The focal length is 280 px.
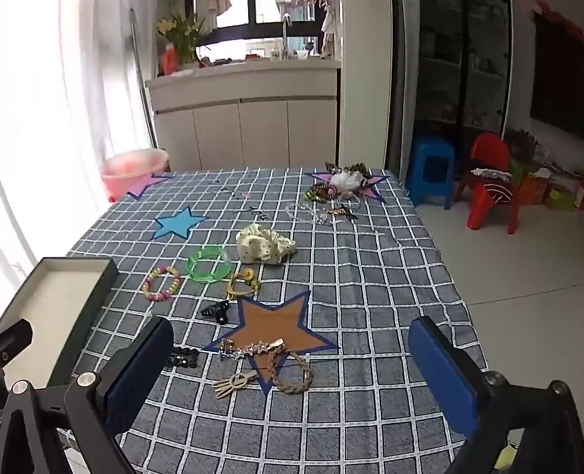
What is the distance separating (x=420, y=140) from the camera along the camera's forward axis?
1.513m

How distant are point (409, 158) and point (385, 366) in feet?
5.107

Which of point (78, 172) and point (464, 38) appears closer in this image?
point (78, 172)

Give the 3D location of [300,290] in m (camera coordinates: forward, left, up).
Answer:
(0.398, -0.012, -0.077)

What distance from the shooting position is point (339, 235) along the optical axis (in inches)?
19.92

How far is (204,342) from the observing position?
324 mm

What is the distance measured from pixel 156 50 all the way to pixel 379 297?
6.261 feet

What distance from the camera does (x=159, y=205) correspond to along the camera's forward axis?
0.632m

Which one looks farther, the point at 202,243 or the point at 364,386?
the point at 202,243

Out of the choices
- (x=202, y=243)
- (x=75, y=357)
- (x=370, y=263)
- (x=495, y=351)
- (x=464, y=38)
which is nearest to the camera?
(x=75, y=357)

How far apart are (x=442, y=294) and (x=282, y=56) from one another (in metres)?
1.922

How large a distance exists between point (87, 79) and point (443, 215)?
2189 millimetres

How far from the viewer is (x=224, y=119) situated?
1538mm

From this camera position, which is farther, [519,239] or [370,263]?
[519,239]

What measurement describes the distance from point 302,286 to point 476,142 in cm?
169.5

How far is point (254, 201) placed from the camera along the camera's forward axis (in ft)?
2.035

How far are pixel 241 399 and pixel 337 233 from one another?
1.107ft

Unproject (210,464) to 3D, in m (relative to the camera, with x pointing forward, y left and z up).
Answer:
(0.197, 0.080, -0.224)

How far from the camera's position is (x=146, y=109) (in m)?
1.433

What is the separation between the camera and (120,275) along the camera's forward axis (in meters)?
0.423

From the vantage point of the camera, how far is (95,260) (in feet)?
1.349

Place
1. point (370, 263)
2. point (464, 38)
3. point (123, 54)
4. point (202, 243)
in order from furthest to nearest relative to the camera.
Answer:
point (464, 38) → point (123, 54) → point (202, 243) → point (370, 263)

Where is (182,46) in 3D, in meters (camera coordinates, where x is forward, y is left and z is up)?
(1.398, 0.706, 1.241)
